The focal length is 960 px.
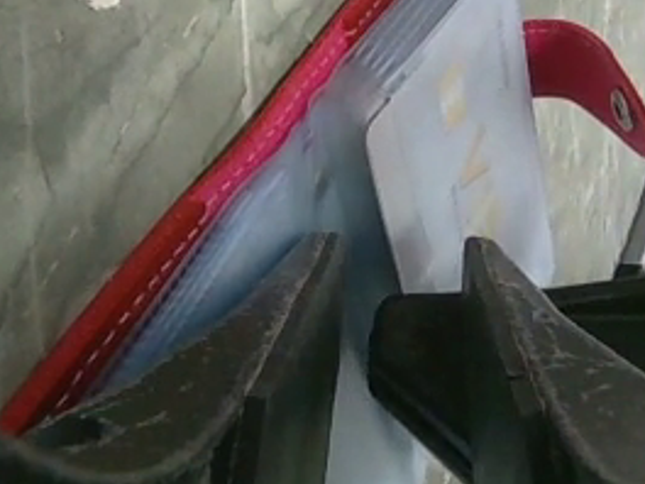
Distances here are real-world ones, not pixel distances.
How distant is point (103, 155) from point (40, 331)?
0.068 ft

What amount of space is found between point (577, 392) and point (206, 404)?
0.106ft

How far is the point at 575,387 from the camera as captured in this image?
86mm

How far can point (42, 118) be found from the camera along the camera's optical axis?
0.342 ft

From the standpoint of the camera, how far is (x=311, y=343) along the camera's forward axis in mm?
116

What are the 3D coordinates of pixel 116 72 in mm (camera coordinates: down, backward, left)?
(-20, -113, 24)

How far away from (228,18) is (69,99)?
3.1cm

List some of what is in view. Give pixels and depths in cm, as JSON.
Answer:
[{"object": "card holder", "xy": [265, 172], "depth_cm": 13.4}]

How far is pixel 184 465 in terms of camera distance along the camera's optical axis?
2.57 inches

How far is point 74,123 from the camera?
108mm

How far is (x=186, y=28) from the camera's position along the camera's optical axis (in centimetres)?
12.2

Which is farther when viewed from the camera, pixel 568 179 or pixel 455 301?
pixel 568 179

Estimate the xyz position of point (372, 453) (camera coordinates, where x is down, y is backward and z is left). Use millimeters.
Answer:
(36, -171, -9)

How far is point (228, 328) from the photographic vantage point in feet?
0.340

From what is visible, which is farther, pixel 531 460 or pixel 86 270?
pixel 86 270

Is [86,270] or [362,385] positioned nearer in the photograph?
[86,270]

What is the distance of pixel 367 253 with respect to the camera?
0.160 m

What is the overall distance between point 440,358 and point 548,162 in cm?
13.9
